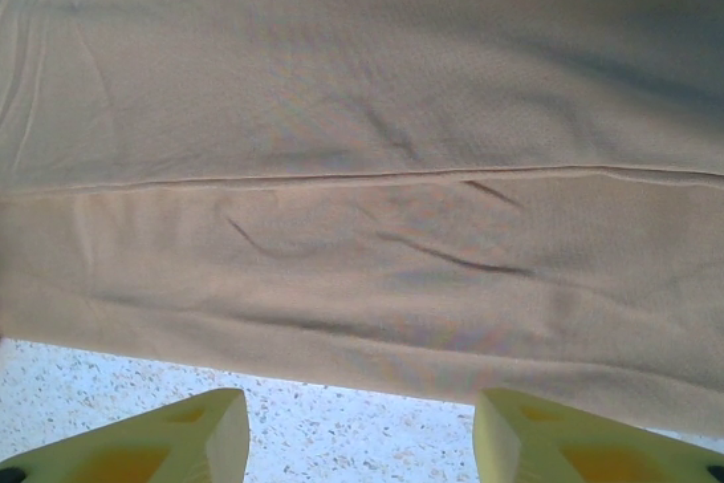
Depth aside, aligning with the tan cloth seen at column 337, row 56 needs a move of 0.7 cm left and 4.3 cm up.
To be level with the tan cloth seen at column 337, row 56, the gripper must still advance 12.1 cm.
